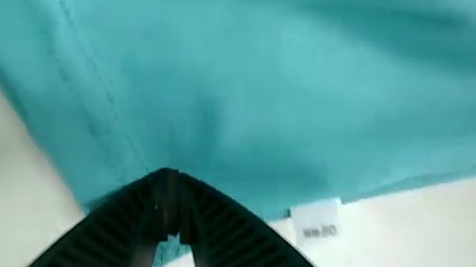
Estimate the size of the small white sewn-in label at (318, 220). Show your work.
True span ≈ 1.4 cm
Opposite edges: (292, 227), (337, 215)
Apparent span = sqrt((337 - 292)^2 + (227 - 215)^2) = 47 px
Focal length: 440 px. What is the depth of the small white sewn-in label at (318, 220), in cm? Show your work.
Distance from the camera = focal length * true span / apparent span = 440 * 1.4 / 47 = 13.1 cm
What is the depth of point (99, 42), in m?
0.109
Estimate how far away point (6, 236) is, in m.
0.135
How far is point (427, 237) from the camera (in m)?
0.137
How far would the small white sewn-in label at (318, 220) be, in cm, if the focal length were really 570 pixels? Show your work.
Distance from the camera = focal length * true span / apparent span = 570 * 1.4 / 47 = 17.0 cm
